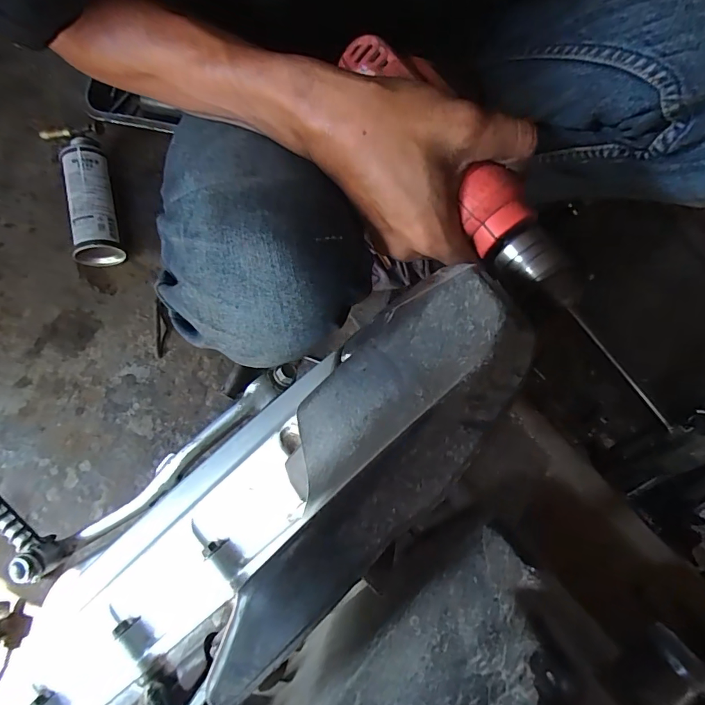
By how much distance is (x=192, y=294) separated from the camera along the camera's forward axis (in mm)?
245

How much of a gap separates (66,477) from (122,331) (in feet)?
0.701

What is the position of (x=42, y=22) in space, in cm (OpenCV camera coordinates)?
(-18.3, -19.5, 26.2)

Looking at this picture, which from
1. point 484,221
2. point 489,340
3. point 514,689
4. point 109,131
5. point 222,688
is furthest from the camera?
point 109,131

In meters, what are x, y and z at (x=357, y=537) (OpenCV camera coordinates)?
(0.001, 0.045, 0.109)

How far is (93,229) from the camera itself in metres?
0.613

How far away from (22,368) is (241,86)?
0.579 m

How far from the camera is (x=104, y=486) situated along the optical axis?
602 mm

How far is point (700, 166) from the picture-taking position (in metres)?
0.277

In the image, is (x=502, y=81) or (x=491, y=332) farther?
(x=502, y=81)

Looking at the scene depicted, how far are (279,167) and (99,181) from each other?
1.672ft

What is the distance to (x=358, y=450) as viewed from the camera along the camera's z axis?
171mm

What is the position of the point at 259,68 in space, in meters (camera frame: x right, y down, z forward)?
(-0.051, -0.156, 0.244)

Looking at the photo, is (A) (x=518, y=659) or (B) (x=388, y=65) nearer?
(A) (x=518, y=659)

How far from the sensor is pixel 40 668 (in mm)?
578

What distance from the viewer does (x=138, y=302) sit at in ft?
2.177

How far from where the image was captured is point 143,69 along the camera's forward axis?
0.286 meters

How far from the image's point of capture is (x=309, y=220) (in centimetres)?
24.1

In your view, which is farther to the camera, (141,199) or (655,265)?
(141,199)

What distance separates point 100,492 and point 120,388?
5.64 inches

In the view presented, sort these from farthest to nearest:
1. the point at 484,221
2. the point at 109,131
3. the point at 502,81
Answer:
the point at 109,131 → the point at 502,81 → the point at 484,221

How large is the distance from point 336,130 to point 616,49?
0.662 feet

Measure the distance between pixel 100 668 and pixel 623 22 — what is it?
907 mm
